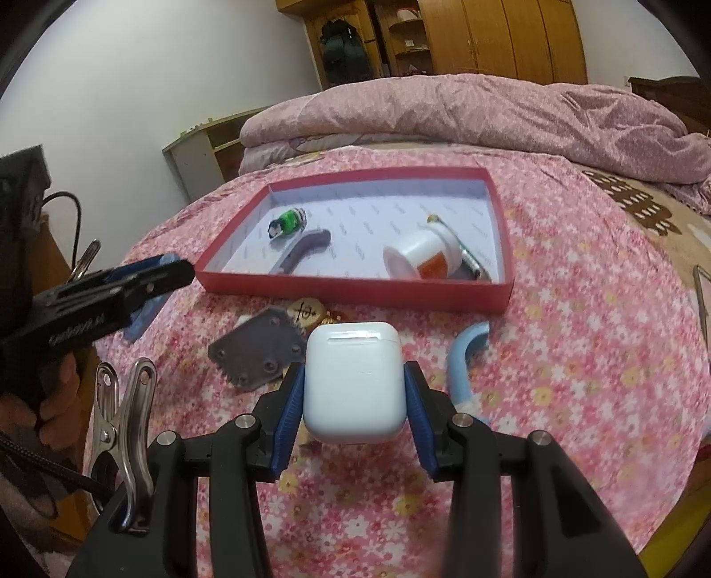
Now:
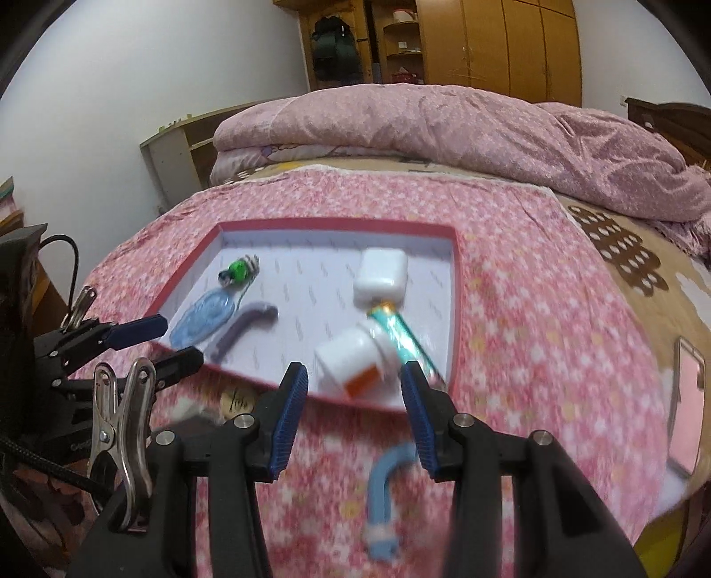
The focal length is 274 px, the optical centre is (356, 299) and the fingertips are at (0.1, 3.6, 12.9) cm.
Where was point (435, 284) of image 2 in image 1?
[476, 214]
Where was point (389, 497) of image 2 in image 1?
[468, 383]
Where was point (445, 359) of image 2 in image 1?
[495, 264]
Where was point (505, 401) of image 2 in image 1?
[554, 293]
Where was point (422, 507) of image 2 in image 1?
[499, 393]
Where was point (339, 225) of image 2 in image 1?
[383, 175]
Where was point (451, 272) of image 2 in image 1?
[488, 206]
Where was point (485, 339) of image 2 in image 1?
[526, 249]
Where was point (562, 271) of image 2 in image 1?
[582, 210]
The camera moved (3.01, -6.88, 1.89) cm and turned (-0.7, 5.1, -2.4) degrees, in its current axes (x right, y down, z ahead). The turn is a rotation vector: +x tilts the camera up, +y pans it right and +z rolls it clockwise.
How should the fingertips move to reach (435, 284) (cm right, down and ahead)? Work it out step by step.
Same point in image 1: (476, 214)
Lens distortion: too large to triangulate
Depth by eye: about 23.2 cm
Right of the camera = (x - centre x) * depth / focal length = (435 - 356) * 23.2 / 274 = 6.7 cm
Down from the camera = (y - centre y) * depth / focal length = (284 - 299) * 23.2 / 274 = -1.3 cm
Offset = (right, down, depth) - fingertips = (6.7, -1.3, 23.2) - (0.1, 3.6, 12.9) = (6.6, -4.9, 10.3) cm
Would closing now pinch that exact spot? no
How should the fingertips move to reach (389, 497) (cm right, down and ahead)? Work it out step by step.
Same point in image 1: (468, 383)
Lens distortion: too large to triangulate
Depth by eye: about 13.2 cm
Right of the camera: about 2.0 cm
Down from the camera: about 11.8 cm
Offset = (right, down, depth) - fingertips = (2.0, 11.8, 13.2) - (0.1, 3.6, 12.9) = (1.9, 8.2, 0.3) cm
Would closing now pinch that exact spot? no
